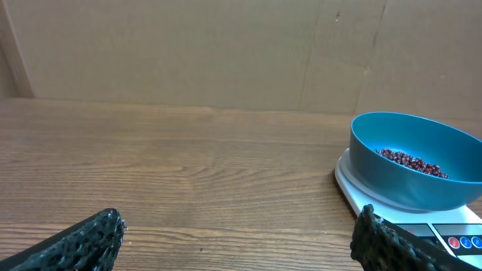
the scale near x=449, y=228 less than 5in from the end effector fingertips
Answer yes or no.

No.

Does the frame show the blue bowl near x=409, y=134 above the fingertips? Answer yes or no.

Yes.

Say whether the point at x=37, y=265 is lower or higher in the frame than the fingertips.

Lower.

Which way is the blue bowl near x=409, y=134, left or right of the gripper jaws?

Right.

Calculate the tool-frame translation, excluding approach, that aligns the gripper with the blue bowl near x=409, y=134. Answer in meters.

0.26m right; 0.09m down.

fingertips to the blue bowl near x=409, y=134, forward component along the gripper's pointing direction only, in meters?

0.27m.

